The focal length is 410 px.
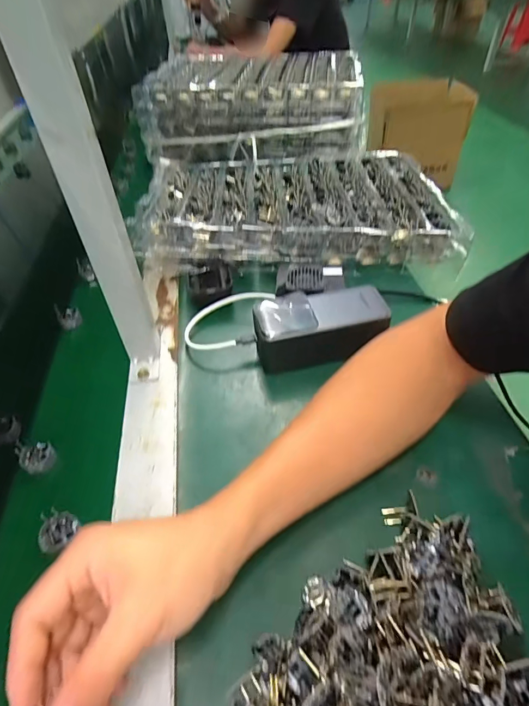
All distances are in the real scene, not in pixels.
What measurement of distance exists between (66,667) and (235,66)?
3.078 ft

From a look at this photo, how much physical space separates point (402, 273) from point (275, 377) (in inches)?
8.74

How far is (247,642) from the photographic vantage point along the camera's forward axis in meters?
0.263

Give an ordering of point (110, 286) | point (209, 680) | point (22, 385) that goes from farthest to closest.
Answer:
point (22, 385)
point (110, 286)
point (209, 680)

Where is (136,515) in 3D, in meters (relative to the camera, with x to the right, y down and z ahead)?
(-0.099, 0.125, 0.316)

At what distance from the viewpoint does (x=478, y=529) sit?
0.974ft

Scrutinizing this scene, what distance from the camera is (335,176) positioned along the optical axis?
1.963 ft

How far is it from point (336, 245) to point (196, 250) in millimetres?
170

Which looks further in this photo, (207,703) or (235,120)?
(235,120)

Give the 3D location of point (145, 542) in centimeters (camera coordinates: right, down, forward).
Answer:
(-6.6, 10.5, 22.6)

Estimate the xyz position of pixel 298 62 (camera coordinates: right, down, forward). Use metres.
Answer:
(0.068, -0.589, 0.829)

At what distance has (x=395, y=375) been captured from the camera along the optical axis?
30.9 cm

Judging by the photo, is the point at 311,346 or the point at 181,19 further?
the point at 181,19

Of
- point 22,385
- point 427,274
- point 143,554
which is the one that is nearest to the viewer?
point 143,554

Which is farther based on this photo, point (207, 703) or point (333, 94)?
point (333, 94)

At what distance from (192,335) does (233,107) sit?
0.491 m

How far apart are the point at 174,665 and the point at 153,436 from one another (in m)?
0.169

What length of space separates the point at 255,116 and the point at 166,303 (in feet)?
1.436

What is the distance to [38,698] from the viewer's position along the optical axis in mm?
189

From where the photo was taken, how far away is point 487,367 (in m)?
0.306

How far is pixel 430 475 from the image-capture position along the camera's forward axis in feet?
1.067

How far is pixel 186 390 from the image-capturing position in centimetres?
39.9

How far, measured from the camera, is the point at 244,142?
753mm
